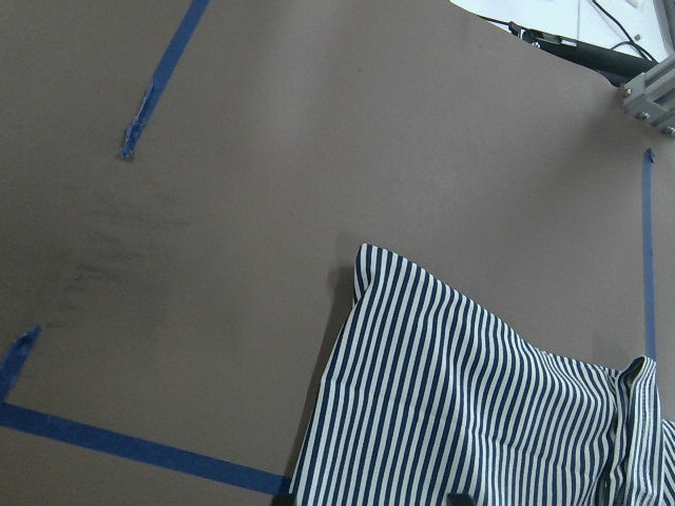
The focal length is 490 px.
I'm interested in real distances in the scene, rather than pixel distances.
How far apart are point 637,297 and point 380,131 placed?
0.243 meters

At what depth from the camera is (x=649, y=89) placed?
433 millimetres

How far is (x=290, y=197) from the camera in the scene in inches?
12.35

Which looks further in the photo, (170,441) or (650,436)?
(650,436)

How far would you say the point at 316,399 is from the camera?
27.7 centimetres

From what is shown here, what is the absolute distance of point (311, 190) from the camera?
0.321 metres

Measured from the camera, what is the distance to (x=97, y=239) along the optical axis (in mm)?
266

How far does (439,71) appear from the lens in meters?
0.395

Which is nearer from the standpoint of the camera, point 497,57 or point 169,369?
point 169,369

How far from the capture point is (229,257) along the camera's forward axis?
0.942ft

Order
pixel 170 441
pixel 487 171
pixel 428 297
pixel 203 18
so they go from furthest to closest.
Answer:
pixel 487 171, pixel 203 18, pixel 428 297, pixel 170 441

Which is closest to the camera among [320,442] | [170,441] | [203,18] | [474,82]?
[170,441]

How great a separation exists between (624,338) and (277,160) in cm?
28.9

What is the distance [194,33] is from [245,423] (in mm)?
253

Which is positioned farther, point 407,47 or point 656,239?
point 656,239

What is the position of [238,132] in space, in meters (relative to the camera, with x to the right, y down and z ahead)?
(-0.064, -0.080, 0.316)

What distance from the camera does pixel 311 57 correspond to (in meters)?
0.356

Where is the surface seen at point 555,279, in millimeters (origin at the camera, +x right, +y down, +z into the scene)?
(162, 18, 365)

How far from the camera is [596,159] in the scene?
42.4cm

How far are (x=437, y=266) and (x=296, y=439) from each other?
0.146 metres

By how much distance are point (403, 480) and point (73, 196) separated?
0.242 meters

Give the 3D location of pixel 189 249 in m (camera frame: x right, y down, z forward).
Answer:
(-0.085, -0.004, 0.281)

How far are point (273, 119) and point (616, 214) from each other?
294mm
